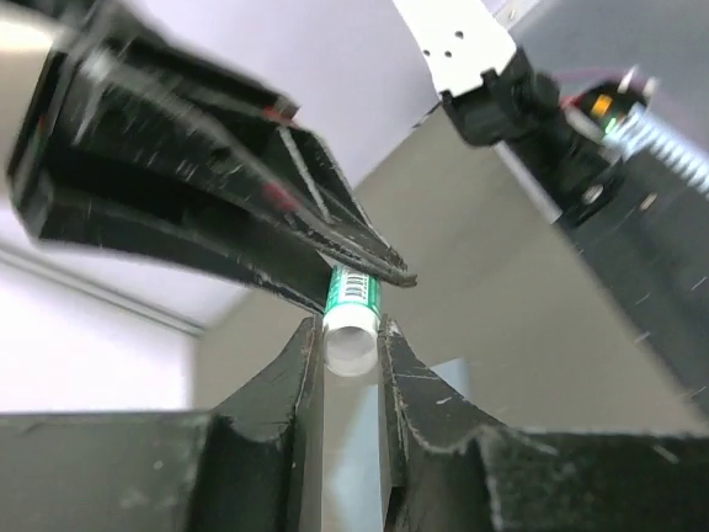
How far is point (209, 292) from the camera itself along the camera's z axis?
1.002 metres

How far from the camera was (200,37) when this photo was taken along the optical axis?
2.199 ft

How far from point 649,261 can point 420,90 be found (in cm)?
49.3

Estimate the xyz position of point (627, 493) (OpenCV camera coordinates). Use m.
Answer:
(0.018, 0.015, 0.031)

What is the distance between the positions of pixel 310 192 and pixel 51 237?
3.39 inches

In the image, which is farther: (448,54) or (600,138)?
(600,138)

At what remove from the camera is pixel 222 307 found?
1036 mm

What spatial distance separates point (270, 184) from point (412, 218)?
0.534 metres

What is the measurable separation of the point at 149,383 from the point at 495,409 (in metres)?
0.683

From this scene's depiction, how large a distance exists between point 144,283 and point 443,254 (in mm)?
637

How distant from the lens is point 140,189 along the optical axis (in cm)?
16.2

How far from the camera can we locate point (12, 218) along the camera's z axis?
2.623 feet

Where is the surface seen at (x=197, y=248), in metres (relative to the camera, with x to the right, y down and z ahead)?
(-0.055, -0.006, 0.168)

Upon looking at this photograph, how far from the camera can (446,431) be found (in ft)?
0.225

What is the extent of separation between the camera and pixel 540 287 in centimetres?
48.0

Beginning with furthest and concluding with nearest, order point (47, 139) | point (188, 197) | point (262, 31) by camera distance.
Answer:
point (262, 31), point (188, 197), point (47, 139)

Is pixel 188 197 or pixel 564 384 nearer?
pixel 188 197

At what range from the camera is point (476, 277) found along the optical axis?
0.547m

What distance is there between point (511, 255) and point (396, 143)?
1.279 feet

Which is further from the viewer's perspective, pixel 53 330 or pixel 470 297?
pixel 53 330

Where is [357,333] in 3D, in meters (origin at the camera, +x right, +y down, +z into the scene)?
(0.001, 0.020, 0.146)

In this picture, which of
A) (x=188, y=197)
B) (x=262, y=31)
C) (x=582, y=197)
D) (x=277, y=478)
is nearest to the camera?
(x=277, y=478)

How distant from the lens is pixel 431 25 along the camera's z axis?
1.346ft
